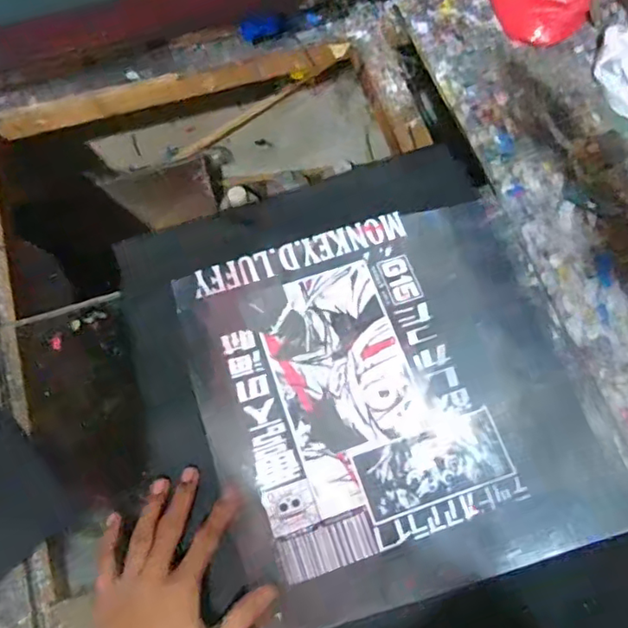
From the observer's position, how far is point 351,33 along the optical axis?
2.326 feet

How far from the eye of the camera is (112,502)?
48.0cm

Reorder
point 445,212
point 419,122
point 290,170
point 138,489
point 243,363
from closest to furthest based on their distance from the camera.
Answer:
point 138,489 → point 243,363 → point 445,212 → point 419,122 → point 290,170

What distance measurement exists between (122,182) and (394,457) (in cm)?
71.9

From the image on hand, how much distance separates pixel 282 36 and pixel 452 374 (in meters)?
0.447

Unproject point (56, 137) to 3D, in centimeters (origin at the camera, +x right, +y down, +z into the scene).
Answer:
(-40.0, -27.2, 92.3)

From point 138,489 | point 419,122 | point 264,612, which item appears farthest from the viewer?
point 419,122

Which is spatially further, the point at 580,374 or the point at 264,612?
the point at 580,374

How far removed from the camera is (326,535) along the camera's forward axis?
0.466 m

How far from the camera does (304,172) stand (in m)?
1.126

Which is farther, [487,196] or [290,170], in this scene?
[290,170]

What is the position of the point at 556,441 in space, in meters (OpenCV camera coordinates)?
(0.213, 0.112, 0.493)

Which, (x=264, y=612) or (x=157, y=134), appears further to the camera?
(x=157, y=134)

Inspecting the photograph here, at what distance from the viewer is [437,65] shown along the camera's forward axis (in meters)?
0.675

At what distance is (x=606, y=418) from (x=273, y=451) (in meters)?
0.296

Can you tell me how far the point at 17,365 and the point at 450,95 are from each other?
53.3cm

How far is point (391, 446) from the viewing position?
1.613 feet

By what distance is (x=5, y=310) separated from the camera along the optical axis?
571 millimetres

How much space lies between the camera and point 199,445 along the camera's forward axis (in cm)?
49.4

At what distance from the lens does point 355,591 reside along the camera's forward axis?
45.0 centimetres

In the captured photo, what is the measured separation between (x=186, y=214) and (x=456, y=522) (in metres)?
0.751

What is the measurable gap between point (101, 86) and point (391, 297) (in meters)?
0.426

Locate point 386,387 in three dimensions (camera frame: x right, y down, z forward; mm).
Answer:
(65, 67, 514)
